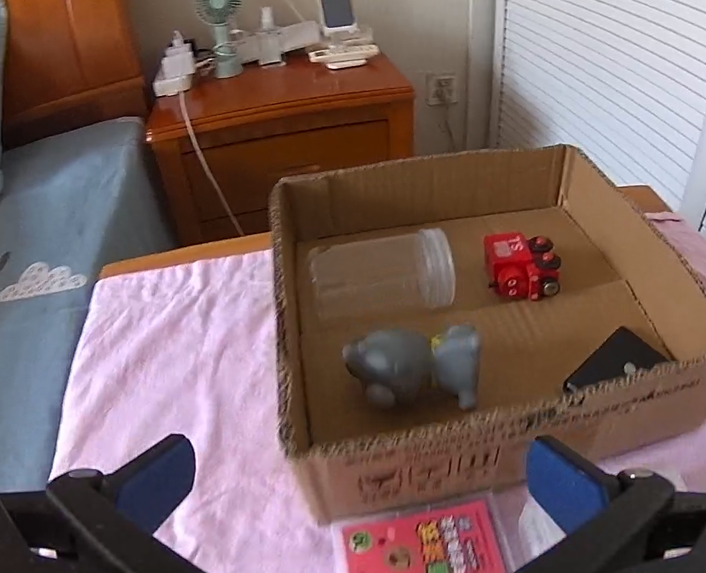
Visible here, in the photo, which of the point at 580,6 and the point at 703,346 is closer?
the point at 703,346

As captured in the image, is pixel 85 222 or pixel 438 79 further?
pixel 438 79

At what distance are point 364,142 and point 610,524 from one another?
36.39 inches

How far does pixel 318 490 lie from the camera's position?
23.2 centimetres

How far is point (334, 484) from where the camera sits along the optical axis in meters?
0.230

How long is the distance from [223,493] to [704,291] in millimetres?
307

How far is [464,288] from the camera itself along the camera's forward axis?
373 millimetres

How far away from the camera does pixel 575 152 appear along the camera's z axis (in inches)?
16.06

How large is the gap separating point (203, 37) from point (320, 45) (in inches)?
10.96

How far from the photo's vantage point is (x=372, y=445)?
216 millimetres

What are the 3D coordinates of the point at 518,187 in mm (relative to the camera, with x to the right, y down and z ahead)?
(140, -85, 434)

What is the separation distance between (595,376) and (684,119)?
23.16 inches

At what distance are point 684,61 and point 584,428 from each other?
2.174 feet

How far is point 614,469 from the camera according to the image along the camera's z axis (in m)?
0.266

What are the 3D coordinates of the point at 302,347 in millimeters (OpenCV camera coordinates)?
(-32, 39, 340)

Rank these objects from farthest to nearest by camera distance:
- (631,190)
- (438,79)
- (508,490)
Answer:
(438,79) > (631,190) > (508,490)

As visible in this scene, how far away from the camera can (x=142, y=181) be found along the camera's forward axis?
0.848 meters

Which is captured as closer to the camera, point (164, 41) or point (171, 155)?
point (171, 155)

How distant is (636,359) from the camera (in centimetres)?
29.7

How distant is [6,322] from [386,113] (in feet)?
2.291

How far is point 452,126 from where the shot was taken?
139.4cm

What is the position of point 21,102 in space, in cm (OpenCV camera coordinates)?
(-68.1, -38.7, 90.1)

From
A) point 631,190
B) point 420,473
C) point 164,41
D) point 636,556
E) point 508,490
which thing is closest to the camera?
point 636,556
